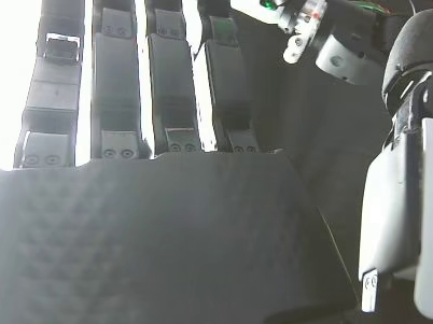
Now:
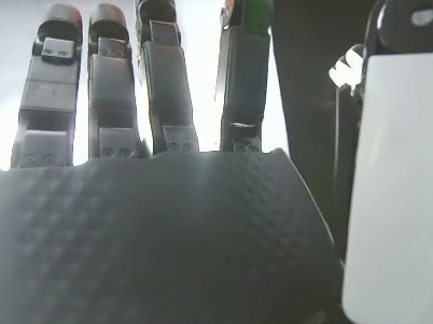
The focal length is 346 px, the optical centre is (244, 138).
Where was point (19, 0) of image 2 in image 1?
out of view
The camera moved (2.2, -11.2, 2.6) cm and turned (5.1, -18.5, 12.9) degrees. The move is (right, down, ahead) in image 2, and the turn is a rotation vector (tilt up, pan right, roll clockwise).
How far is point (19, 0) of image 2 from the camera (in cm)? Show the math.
Match in image 1: out of view, so can't triangulate
Estimated depth ≈ 37.5 cm
